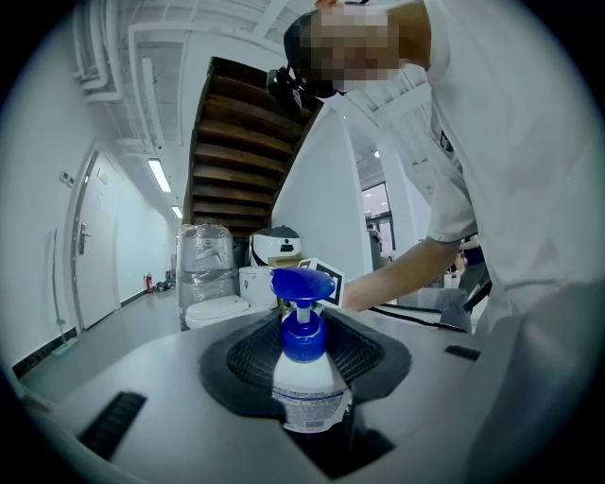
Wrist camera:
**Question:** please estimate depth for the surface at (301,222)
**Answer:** around 1.875 meters

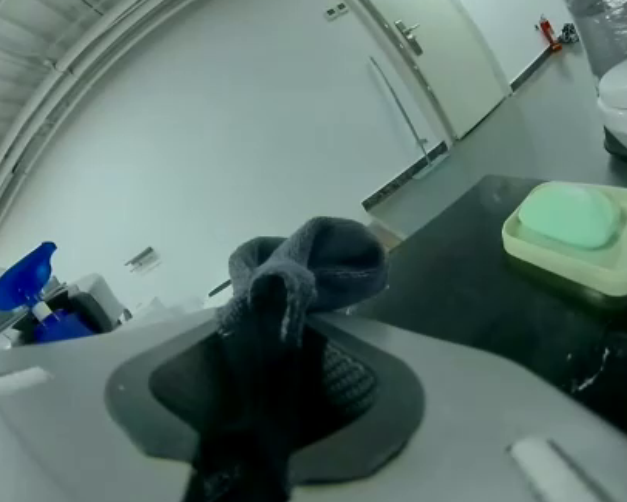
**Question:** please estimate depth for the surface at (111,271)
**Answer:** around 1.765 meters

